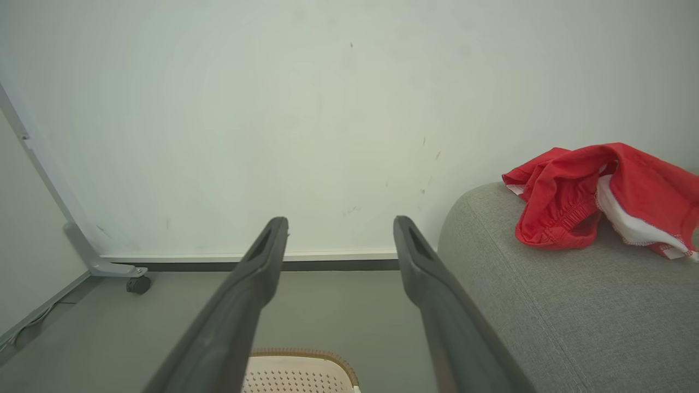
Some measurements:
depth to the point at column 207, row 213: 0.75 meters
the point at column 140, row 119 depth estimate: 0.64 meters
the point at column 423, row 364 distance from viewpoint: 0.54 meters
far object the point at column 229, row 305 vs the point at column 358, row 150: the point at column 358, row 150
closest between the point at column 593, row 313 and the point at column 119, row 226: the point at column 593, row 313
